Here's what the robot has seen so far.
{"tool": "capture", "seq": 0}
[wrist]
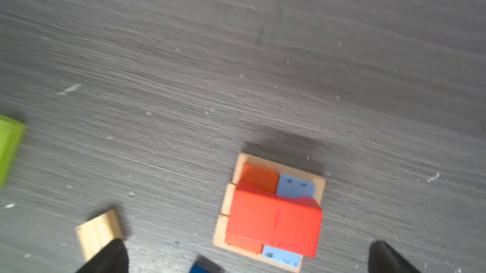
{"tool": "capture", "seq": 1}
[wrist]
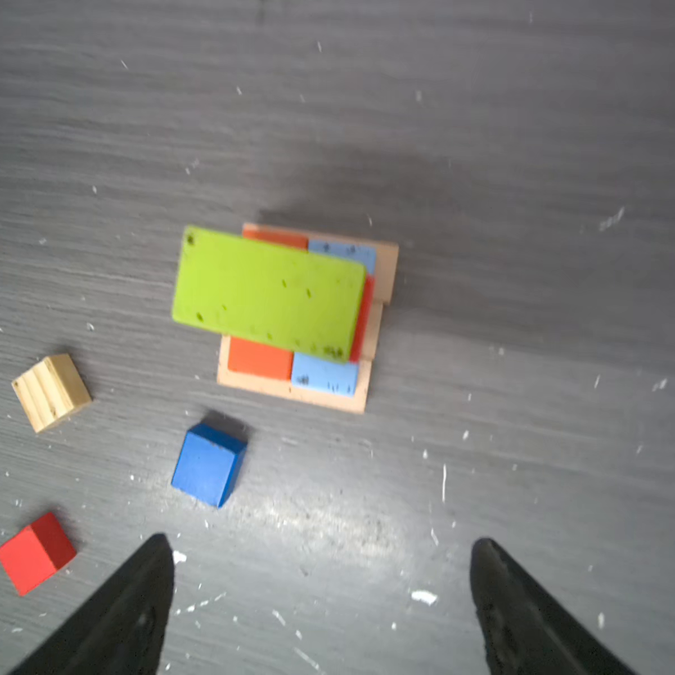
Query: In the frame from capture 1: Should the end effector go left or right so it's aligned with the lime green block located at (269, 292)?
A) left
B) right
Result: A
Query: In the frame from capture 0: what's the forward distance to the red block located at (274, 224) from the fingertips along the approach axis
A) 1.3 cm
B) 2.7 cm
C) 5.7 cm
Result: C
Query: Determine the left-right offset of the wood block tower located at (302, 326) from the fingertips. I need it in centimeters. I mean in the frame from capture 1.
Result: Left: 0.6 cm
